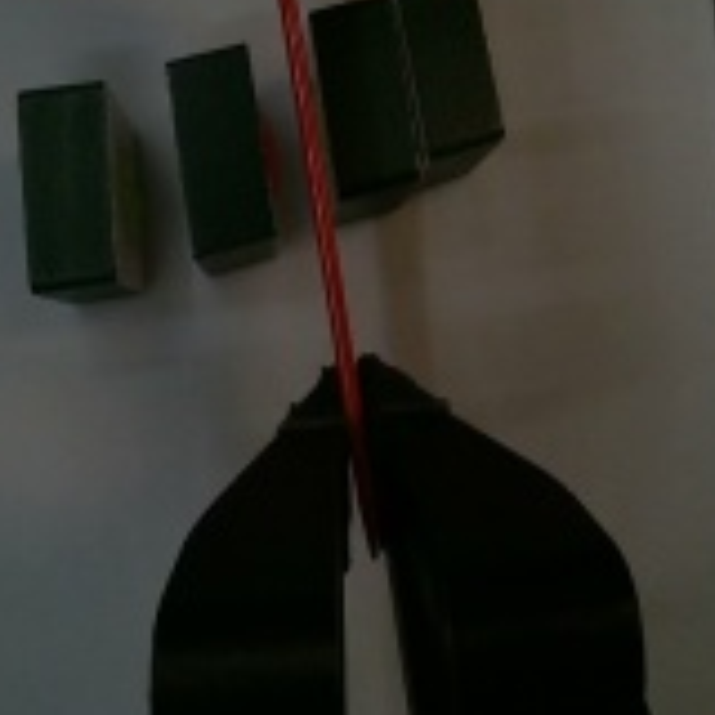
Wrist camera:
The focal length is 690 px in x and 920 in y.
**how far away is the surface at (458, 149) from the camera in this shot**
15.1 centimeters

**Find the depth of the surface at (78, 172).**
14.9 centimeters

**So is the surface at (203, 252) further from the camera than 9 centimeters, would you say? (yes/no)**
yes

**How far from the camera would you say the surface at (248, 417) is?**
18.5 centimeters

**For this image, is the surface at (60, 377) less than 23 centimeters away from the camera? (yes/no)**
yes

